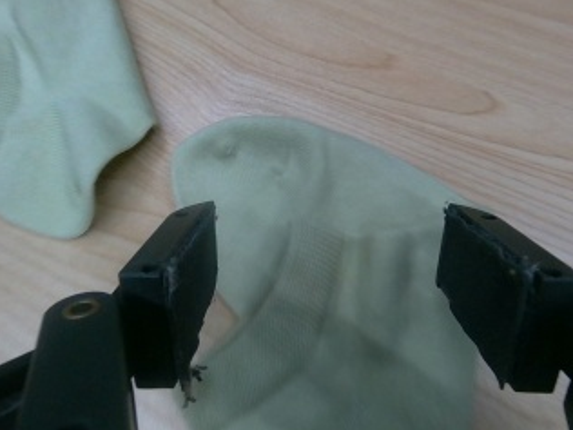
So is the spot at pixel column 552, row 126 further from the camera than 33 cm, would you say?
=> No
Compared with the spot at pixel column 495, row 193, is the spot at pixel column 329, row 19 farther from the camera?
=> Yes
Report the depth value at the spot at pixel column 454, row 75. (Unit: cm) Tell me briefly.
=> 15.3 cm from the camera.
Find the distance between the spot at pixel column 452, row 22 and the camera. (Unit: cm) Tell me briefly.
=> Depth: 16.3 cm.
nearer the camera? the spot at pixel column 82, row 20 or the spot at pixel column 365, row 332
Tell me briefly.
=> Looks like the spot at pixel column 365, row 332.
